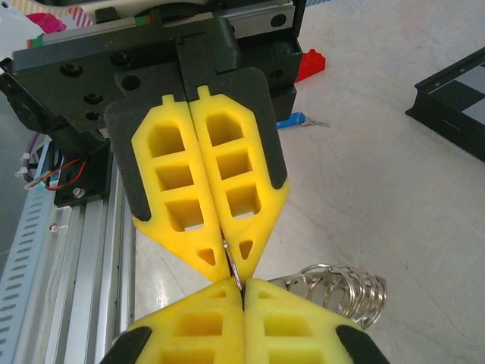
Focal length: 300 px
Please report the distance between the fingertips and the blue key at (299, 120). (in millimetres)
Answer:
331 millimetres
